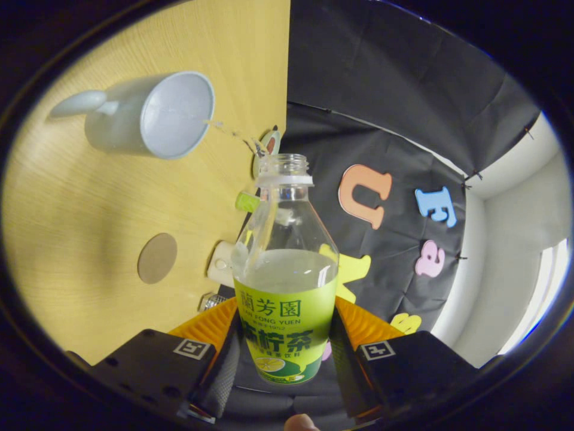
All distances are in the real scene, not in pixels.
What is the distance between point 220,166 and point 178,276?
1.135 ft

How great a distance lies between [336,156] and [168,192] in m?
0.76

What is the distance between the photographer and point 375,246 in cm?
85.1

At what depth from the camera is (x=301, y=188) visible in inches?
4.11

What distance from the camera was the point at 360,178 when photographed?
86.5cm

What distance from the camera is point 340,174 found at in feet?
2.80

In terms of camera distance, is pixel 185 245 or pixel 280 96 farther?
pixel 280 96

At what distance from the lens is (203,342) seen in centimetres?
7.1

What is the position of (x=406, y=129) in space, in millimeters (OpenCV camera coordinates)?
(663, -558, 809)

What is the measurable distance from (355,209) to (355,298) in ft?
1.62

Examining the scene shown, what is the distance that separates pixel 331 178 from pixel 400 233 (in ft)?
1.59

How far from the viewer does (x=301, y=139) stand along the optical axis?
33.81 inches

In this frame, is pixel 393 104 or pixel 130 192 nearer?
pixel 130 192

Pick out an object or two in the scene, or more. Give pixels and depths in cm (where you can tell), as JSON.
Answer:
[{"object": "wooden table", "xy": [81, 227]}, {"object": "white cup", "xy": [159, 117]}, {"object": "round brown coaster", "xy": [158, 258], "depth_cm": 30.7}, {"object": "bottle", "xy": [285, 269], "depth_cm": 8.9}]

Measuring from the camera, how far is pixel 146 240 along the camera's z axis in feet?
0.86

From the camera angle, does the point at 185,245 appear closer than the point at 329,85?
Yes

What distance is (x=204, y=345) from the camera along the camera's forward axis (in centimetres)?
6.4

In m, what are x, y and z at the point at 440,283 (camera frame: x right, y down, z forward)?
(0.972, 0.485, 0.839)
